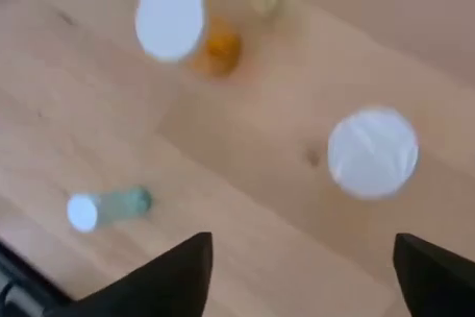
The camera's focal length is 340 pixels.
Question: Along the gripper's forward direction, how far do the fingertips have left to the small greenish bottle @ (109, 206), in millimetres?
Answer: 125 millimetres

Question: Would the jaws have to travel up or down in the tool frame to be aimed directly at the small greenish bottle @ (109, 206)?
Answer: down

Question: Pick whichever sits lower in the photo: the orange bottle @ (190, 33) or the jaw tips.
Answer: the jaw tips

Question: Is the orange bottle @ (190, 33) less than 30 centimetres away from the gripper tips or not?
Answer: yes

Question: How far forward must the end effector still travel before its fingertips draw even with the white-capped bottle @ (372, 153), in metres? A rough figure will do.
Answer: 0.07 metres

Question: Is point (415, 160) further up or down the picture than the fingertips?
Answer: up

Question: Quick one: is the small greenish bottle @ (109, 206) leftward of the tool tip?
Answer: yes

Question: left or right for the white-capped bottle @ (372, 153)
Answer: right

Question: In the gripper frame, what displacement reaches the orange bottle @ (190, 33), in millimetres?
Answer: left 59 millimetres, then up 70 millimetres, then forward 112 millimetres

